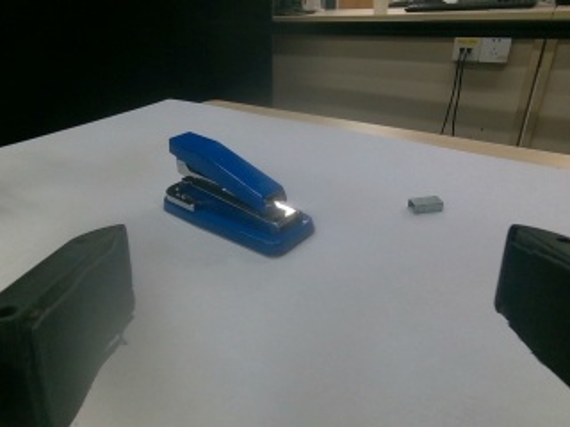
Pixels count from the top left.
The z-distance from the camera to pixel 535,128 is 1.34 m.
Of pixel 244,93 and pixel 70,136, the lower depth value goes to pixel 70,136.
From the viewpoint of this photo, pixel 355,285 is 0.24 m away.
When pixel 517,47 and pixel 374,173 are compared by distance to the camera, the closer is pixel 374,173.
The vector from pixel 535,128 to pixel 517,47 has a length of 0.28 m.
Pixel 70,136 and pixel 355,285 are 0.47 m apart.
